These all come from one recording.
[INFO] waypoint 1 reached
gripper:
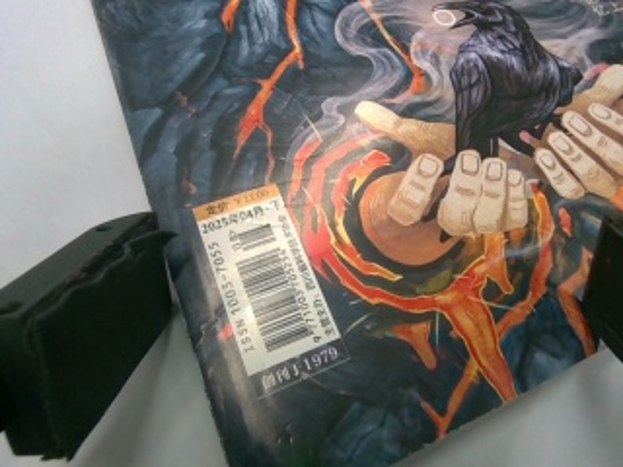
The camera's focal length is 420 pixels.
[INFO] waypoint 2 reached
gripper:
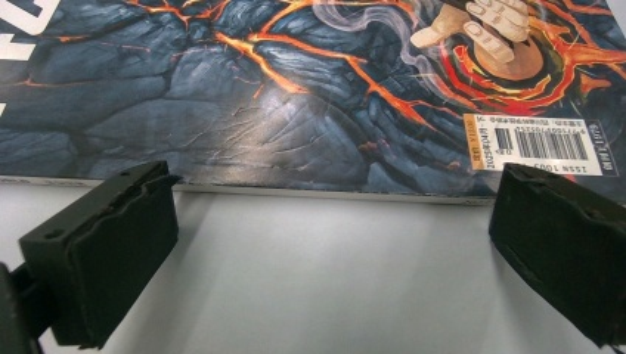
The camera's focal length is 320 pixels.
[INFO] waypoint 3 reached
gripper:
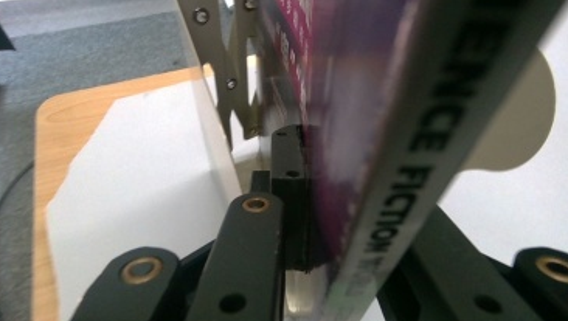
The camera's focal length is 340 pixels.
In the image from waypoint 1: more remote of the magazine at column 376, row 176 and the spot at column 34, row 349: The magazine at column 376, row 176
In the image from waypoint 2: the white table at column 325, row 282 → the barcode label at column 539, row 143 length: 8.3 cm
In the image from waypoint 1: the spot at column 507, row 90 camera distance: 11.6 cm
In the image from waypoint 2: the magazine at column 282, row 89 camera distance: 11.3 cm
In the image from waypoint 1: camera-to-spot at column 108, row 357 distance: 7.3 cm
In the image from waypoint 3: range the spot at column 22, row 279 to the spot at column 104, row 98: 76.6 cm
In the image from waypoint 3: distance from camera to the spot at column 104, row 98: 36.9 cm
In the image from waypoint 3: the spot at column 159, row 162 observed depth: 31.5 cm
